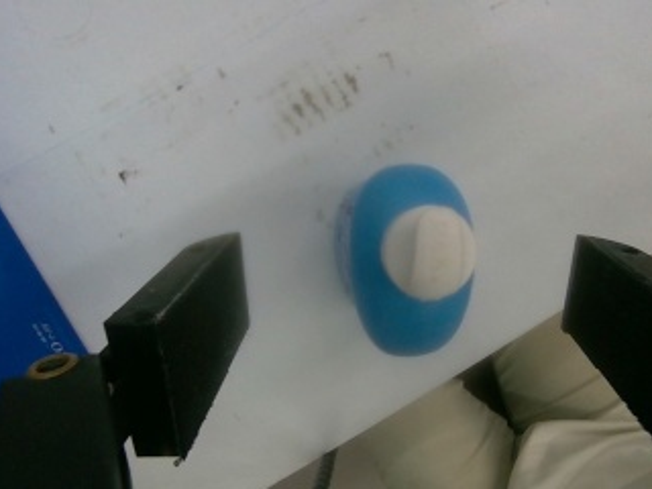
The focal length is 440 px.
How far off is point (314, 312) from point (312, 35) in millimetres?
208

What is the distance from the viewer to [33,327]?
0.973ft

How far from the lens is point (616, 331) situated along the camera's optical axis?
0.086m

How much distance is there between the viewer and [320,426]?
0.343 metres

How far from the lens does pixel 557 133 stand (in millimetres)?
337

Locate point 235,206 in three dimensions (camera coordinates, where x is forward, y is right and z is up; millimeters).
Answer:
(334, -66, 28)

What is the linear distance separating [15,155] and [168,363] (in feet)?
1.074

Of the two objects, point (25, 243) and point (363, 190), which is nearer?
point (363, 190)

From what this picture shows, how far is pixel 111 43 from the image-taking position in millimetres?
327

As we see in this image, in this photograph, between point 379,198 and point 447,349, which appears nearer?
point 379,198

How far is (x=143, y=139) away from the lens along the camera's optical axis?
0.330 metres

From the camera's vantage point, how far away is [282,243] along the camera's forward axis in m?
0.336

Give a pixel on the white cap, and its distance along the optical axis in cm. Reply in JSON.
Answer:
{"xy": [428, 251], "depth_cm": 14.2}

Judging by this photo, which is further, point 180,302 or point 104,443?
point 180,302

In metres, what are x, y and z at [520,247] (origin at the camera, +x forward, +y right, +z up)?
(0.341, 0.155, -0.002)

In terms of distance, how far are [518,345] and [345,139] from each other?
0.332 m

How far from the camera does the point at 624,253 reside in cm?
8.9
